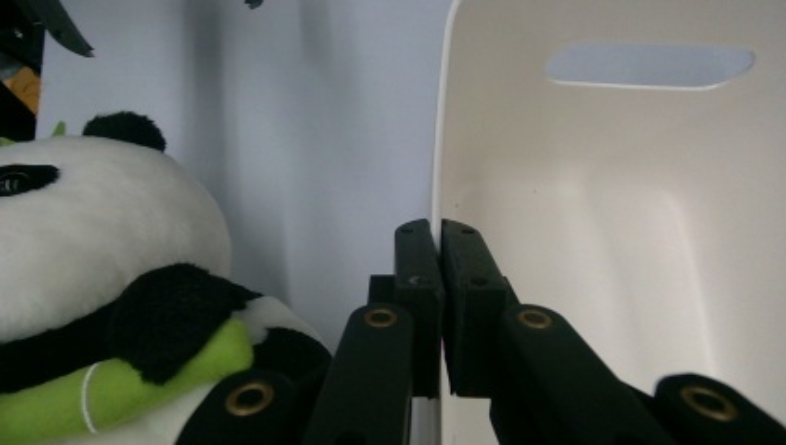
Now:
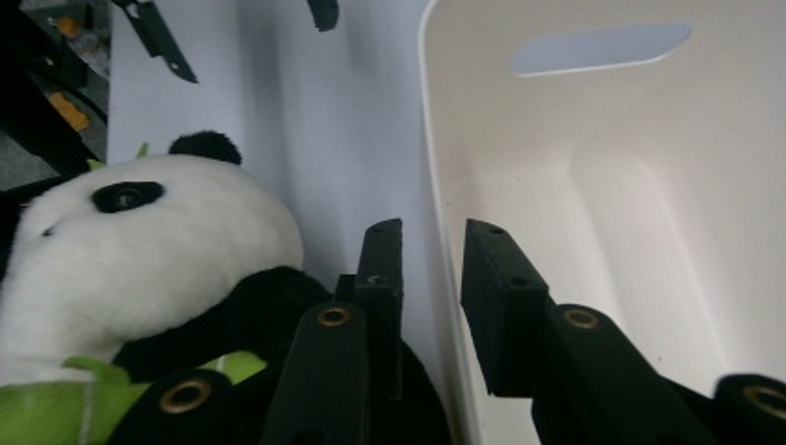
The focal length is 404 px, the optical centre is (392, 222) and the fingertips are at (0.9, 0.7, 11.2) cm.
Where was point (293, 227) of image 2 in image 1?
[220, 221]
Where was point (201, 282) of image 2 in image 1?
[88, 279]
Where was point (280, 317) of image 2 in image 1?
[162, 322]
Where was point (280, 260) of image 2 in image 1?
[189, 256]
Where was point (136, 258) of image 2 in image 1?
[5, 250]
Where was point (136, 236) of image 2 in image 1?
[10, 225]
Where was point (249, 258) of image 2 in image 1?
[151, 253]
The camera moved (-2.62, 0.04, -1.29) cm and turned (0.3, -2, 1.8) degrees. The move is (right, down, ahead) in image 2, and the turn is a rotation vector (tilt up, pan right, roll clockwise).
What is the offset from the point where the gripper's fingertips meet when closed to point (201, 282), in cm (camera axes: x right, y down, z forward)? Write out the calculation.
Match in image 1: (88, 279)
Lens distortion: small
Without the rotation = (88, 279) rotated by (-0.3, 2, -1.8) degrees = (111, 289)
Disparity in x = 111 - 201 = -90 px
Pixels from centre = 111 - 392 = -281 px
Depth = (focal length * move right - pixels from centre * move ahead) / disparity = (404 * (-2.62) - (-281) * (-1.29)) / (-90) = (-1058.48 - 362.49) / (-90) = -1420.97 / (-90) = 15.8 cm
Right of the camera = (x - centre x) * depth / focal length = (201 - 392) * 15.8 / 404 = -7.5 cm
Down from the camera = (y - centre y) * depth / focal length = (282 - 222) * 15.8 / 404 = 2.3 cm
From the fingertips = (right, down, depth) - fingertips = (-7.5, 2.3, 15.8) - (0.9, 0.7, 11.2) = (-8.4, 1.6, 4.6) cm
Between the fingers? no
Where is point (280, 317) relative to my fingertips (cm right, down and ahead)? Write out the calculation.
Match in image 1: (162, 322)
Lens distortion: small
Without the rotation = (162, 322) rotated by (-0.3, 2, -1.8) degrees = (183, 329)
Disparity in x = 183 - 280 = -97 px
Pixels from centre = 183 - 392 = -209 px
Depth = (focal length * move right - pixels from centre * move ahead) / disparity = (404 * (-2.62) - (-209) * (-1.29)) / (-97) = (-1058.48 - 269.61) / (-97) = -1328.09 / (-97) = 13.7 cm
Right of the camera = (x - centre x) * depth / focal length = (280 - 392) * 13.7 / 404 = -3.8 cm
Down from the camera = (y - centre y) * depth / focal length = (317 - 222) * 13.7 / 404 = 3.2 cm
From the fingertips = (right, down, depth) - fingertips = (-3.8, 3.2, 13.7) - (0.9, 0.7, 11.2) = (-4.7, 2.5, 2.5) cm
Between the fingers? no
